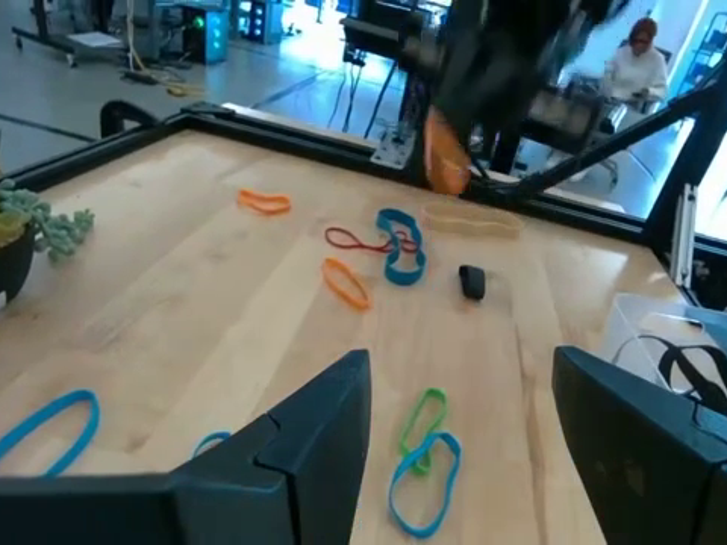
| depth at the surface at (383, 453) | 30.5 centimeters |
| the surface at (18, 430) / the surface at (99, 283) distance | 14.5 centimeters |
| more remote of the surface at (188, 258) and the surface at (18, 430) | the surface at (188, 258) |
